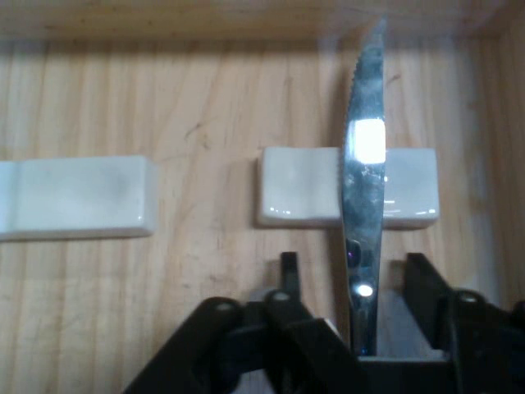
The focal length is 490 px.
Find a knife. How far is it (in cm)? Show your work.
Pixel: (363, 151)
Opposite edges: (341, 186), (384, 187)
Size in the image = √((384 − 341)² + (187 − 186)²) = 43 px
Actual size ≈ 1.7 cm
Depth = focal length × actual size / size in the image = 490 × 1.7 / 43 = 19.4 cm
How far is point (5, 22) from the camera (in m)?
0.222
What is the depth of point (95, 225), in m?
0.199
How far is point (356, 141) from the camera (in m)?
0.201
